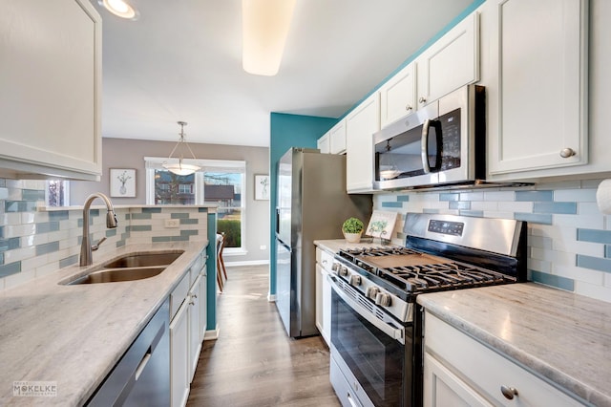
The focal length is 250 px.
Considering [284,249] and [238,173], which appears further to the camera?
[238,173]

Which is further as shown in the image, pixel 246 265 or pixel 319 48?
pixel 246 265

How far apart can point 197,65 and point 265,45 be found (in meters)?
0.94

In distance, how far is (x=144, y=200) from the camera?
4.73 m

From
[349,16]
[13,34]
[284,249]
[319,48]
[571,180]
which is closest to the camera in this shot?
[13,34]

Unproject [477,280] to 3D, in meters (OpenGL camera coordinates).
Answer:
(0.76, -0.34, -1.10)

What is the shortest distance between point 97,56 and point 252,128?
2907 millimetres

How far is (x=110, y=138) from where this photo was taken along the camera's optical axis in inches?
179

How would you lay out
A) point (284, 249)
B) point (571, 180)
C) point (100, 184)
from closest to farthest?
point (571, 180) → point (284, 249) → point (100, 184)

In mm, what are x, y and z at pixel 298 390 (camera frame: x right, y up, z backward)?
(-49, -1266, -1686)

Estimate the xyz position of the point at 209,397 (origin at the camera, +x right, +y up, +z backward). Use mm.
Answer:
(-621, -1257, -1607)

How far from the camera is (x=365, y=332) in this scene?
1.29 metres

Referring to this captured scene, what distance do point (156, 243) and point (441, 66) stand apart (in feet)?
8.04

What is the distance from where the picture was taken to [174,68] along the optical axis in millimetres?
2188

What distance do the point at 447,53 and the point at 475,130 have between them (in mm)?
472

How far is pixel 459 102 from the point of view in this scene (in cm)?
112

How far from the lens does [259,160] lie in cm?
509

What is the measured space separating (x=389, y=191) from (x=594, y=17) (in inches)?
54.4

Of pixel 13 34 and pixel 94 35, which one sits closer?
pixel 13 34

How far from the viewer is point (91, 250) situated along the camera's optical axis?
4.75 feet

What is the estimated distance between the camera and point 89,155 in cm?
103

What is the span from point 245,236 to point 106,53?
3567 mm

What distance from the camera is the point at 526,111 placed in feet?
3.02
